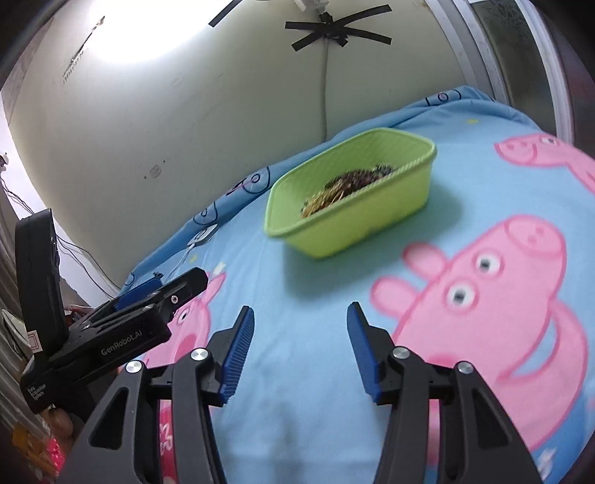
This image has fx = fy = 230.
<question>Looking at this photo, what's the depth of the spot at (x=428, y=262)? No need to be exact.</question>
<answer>15cm</answer>
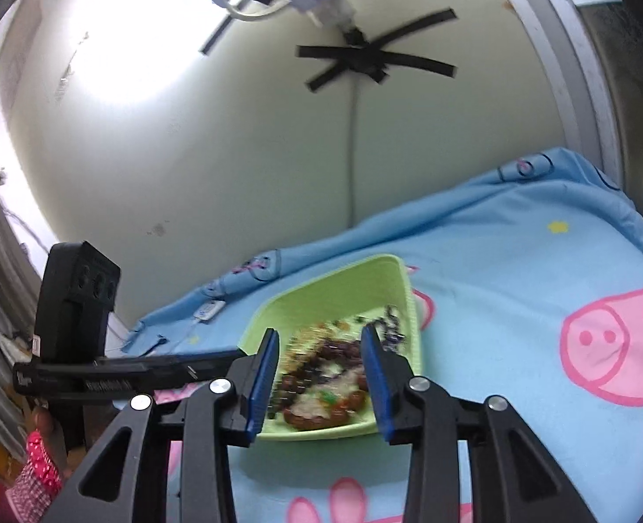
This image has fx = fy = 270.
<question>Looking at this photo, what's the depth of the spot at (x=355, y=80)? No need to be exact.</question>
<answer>29cm</answer>
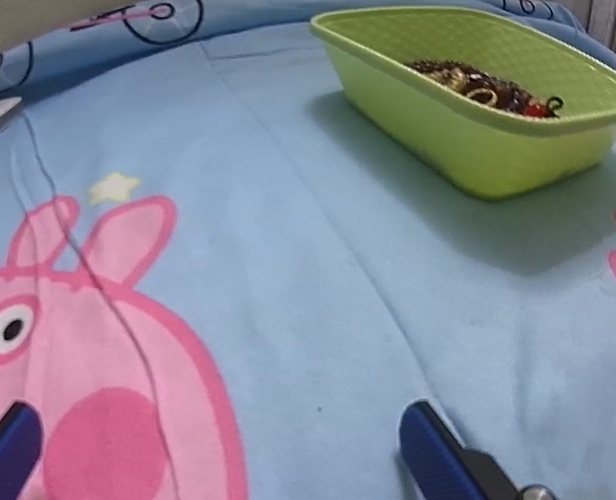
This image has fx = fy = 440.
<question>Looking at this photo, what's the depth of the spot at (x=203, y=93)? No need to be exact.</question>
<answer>28cm</answer>
